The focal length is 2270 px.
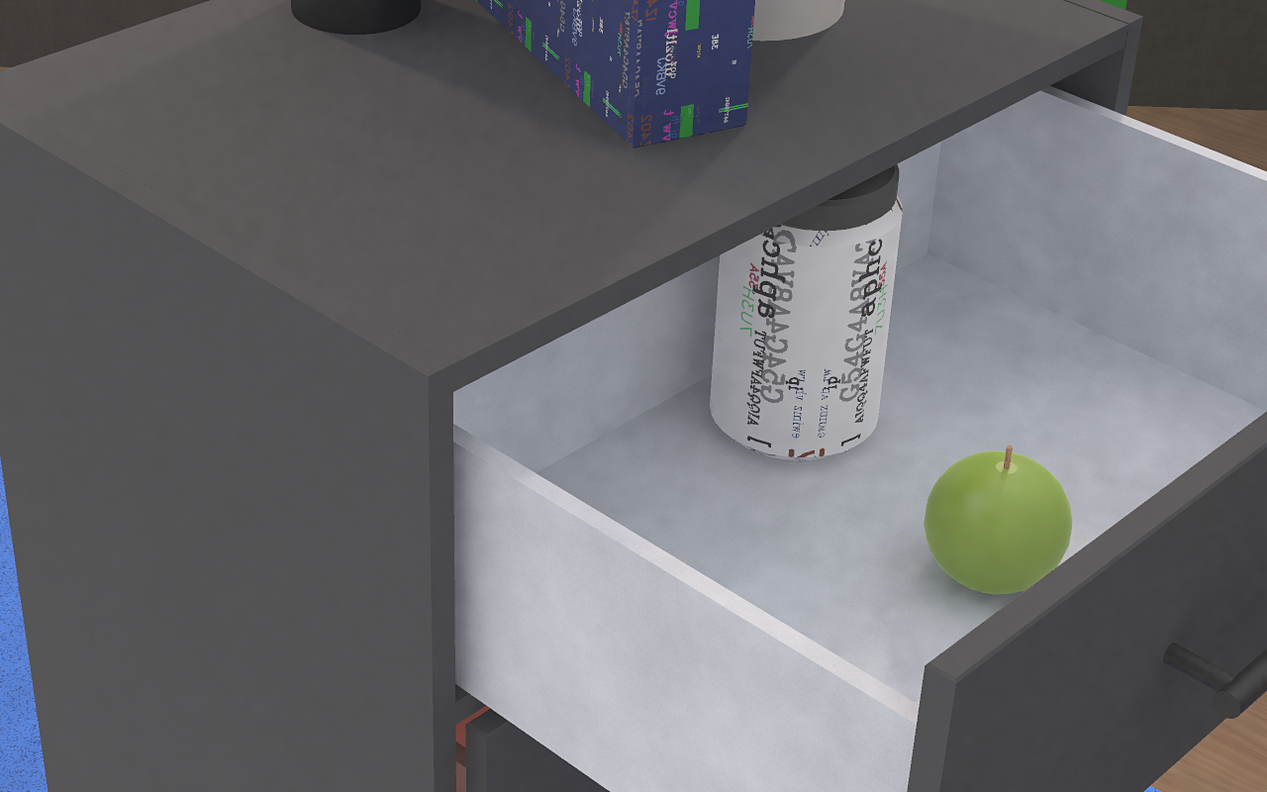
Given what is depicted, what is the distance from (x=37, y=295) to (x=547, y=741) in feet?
1.005

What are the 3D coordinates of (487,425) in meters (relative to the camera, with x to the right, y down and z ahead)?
(-0.063, 0.013, 0.980)

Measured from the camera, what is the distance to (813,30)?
3.448 feet

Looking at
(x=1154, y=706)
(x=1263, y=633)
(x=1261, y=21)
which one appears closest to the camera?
(x=1154, y=706)

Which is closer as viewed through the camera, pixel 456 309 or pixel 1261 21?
pixel 456 309

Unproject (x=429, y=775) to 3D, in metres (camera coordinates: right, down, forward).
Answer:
(-0.081, 0.151, 0.907)

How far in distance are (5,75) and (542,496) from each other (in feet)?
1.124

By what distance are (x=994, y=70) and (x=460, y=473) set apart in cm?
34.0

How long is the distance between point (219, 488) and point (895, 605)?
0.285 m

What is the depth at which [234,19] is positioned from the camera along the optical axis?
1.042 m

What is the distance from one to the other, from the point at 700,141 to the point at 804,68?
8.8 centimetres

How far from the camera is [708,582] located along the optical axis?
0.776m

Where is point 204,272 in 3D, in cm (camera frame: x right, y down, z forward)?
(-16.6, -4.8, 87.9)

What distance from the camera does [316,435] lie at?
2.845 ft

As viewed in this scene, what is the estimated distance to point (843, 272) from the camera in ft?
3.205

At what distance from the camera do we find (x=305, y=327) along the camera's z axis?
2.766ft

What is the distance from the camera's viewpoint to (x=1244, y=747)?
2.649 metres

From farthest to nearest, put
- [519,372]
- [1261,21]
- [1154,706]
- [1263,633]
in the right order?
1. [1261,21]
2. [519,372]
3. [1263,633]
4. [1154,706]

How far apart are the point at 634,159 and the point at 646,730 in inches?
9.78

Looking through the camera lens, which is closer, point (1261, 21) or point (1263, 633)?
point (1263, 633)

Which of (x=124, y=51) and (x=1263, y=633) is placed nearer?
(x=1263, y=633)

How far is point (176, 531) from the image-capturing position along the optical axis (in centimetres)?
97.8

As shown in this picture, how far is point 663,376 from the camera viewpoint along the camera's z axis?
41.91 inches
